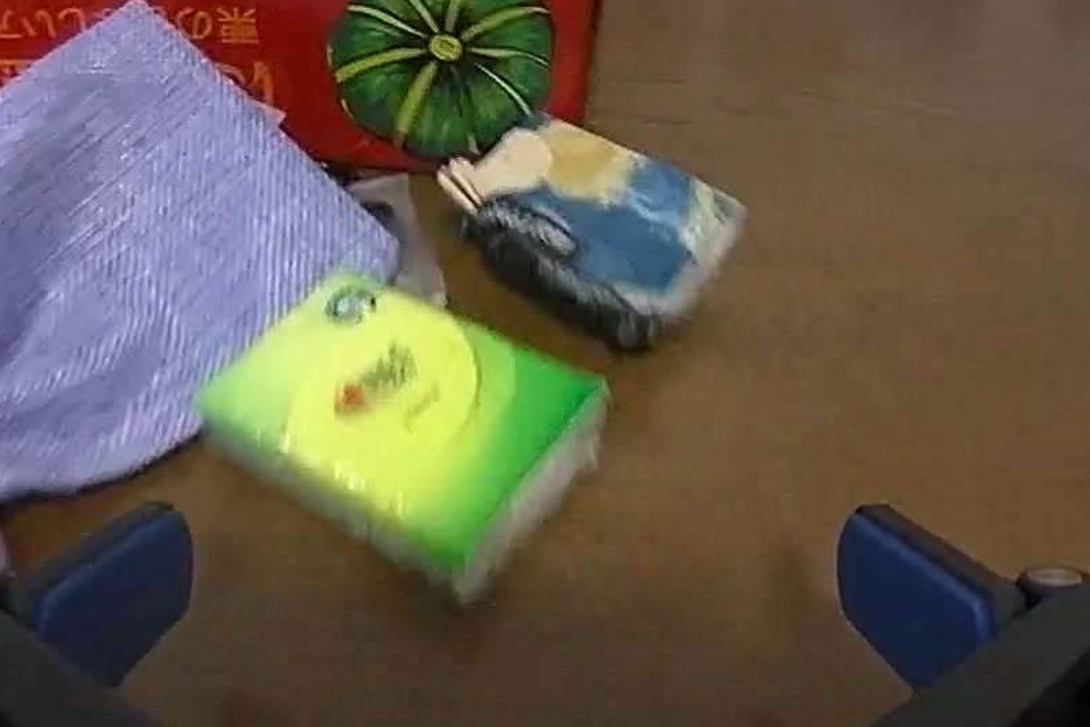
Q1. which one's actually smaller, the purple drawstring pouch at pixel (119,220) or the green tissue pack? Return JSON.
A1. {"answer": "green tissue pack"}

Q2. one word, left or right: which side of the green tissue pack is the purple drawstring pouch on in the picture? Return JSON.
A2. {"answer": "left"}

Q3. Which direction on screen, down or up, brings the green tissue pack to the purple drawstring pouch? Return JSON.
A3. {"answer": "up"}

